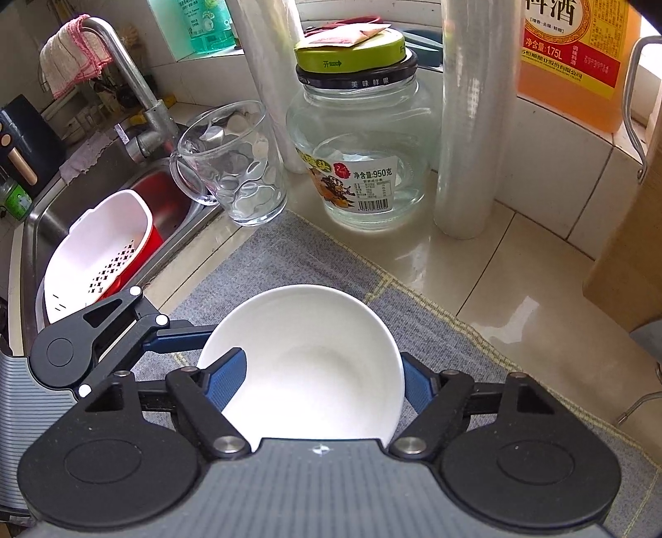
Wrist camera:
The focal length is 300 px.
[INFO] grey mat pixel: column 290, row 257
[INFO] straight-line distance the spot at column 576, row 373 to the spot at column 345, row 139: 22.6 cm
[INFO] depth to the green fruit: Not found
